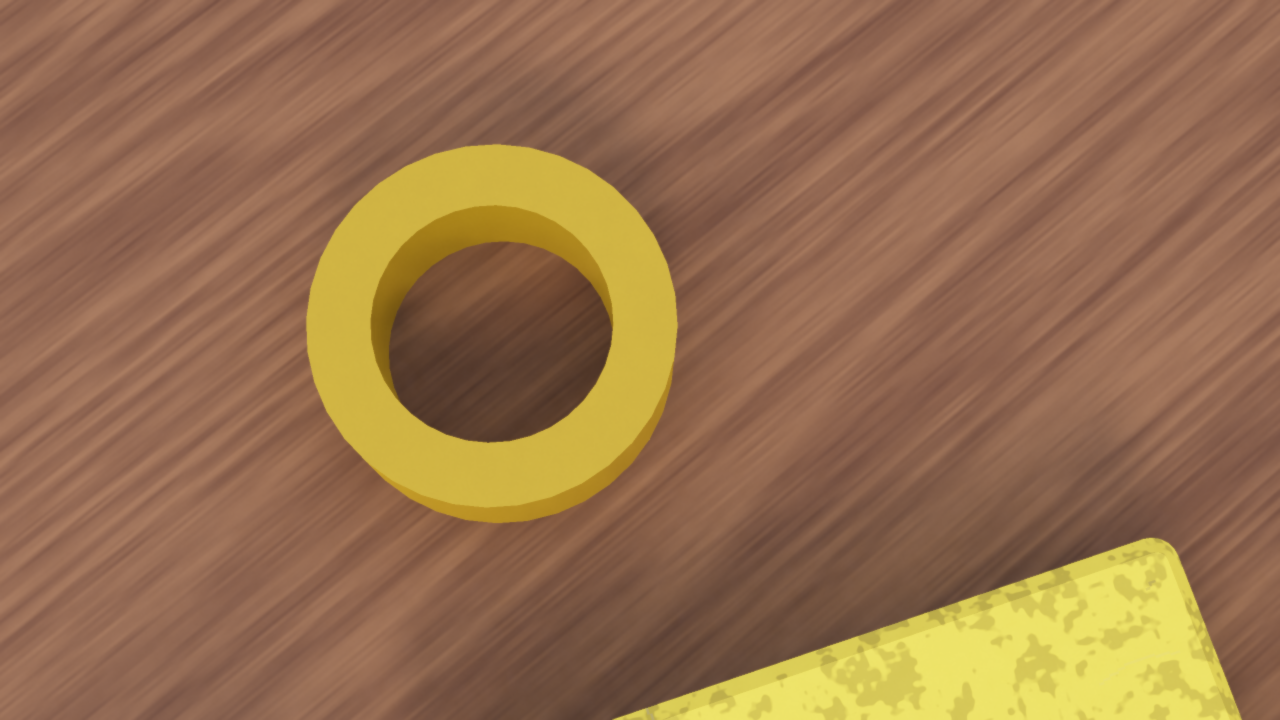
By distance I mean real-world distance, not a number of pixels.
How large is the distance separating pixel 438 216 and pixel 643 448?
0.044 metres

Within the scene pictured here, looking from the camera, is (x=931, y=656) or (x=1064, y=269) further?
(x=1064, y=269)

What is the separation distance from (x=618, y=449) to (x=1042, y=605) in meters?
0.057

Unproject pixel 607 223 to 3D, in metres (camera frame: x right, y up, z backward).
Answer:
(-0.004, 0.018, -0.250)

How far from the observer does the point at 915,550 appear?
0.261 m

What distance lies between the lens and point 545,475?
0.244 m

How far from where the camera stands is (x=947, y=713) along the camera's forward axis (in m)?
0.230

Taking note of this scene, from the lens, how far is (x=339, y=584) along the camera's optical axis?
0.260 metres

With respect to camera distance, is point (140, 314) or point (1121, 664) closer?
point (1121, 664)

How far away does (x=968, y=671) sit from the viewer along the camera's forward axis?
23.1cm

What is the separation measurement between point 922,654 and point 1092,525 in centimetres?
4.4

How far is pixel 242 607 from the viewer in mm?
259

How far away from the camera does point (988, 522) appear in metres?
0.262

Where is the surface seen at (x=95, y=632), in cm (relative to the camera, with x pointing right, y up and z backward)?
(-7.5, -3.7, -25.9)

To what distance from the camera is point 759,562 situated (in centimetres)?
26.1

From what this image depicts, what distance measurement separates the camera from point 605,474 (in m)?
0.250

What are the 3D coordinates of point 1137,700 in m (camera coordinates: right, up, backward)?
(0.061, -0.042, -0.231)

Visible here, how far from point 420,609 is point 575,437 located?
0.036 m

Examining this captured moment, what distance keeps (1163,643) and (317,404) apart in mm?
118

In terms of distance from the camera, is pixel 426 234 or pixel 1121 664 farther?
pixel 426 234

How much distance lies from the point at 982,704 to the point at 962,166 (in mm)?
82
